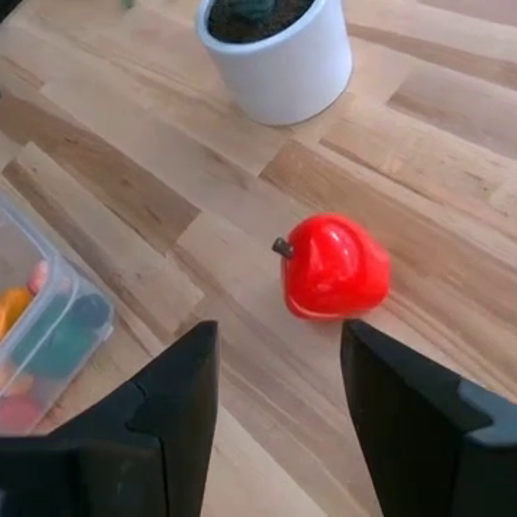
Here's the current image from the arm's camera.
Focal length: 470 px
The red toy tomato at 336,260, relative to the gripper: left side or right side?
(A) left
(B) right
B
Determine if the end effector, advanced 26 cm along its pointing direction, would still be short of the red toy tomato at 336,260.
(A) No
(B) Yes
A
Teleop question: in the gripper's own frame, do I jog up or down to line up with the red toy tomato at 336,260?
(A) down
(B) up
A
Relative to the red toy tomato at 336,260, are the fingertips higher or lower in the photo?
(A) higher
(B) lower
B
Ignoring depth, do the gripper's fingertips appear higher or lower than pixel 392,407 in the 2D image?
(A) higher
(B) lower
A
